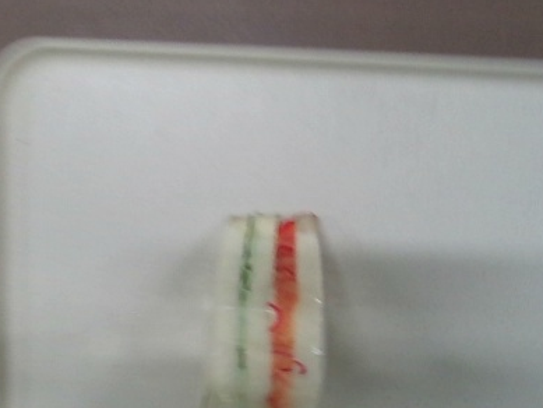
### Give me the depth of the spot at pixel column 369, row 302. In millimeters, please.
295 millimeters

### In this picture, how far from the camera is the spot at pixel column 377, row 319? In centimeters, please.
29.6 centimeters

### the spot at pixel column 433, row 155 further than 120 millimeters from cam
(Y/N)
Y

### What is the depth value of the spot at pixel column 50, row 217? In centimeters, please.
28.8 centimeters

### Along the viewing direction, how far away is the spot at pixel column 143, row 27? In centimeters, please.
28.1 centimeters

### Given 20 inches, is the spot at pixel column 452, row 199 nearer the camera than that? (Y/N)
Y

